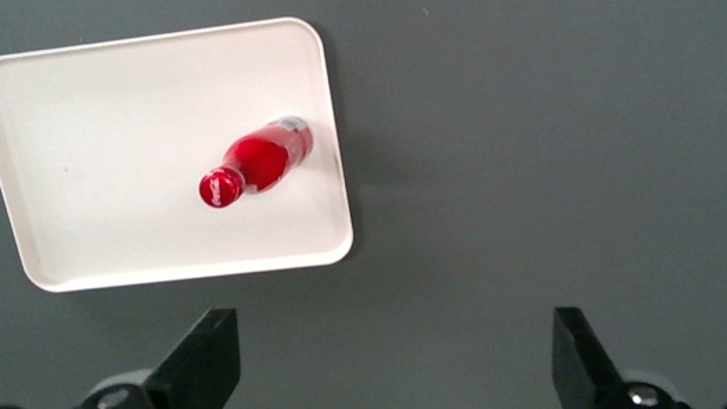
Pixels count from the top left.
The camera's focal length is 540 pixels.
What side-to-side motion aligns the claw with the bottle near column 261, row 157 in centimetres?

Estimate: 12.6 cm left.

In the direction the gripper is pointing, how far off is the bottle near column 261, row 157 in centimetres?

It's 28.9 cm.

